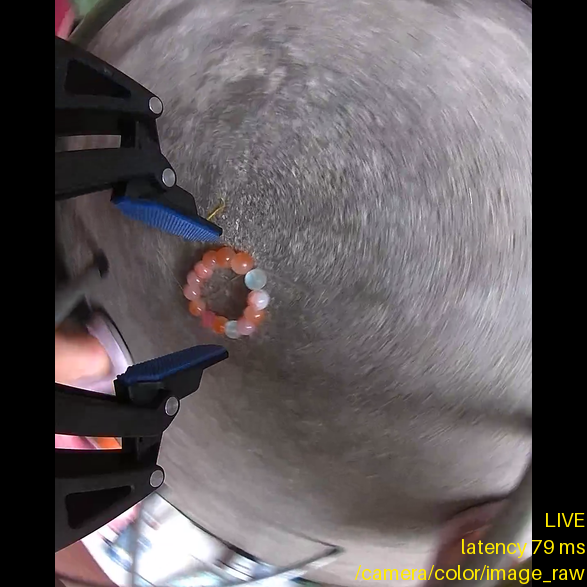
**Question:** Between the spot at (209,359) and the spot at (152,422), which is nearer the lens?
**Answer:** spot at (152,422)

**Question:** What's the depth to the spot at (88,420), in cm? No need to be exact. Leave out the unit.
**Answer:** 4

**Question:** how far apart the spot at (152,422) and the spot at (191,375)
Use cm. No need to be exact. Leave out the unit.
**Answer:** 3

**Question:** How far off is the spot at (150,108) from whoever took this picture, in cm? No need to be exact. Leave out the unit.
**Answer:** 6

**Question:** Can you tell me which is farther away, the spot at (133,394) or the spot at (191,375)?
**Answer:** spot at (191,375)

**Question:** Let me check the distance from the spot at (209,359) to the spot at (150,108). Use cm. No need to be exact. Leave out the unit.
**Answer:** 10

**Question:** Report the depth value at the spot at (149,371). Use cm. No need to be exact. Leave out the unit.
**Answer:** 7

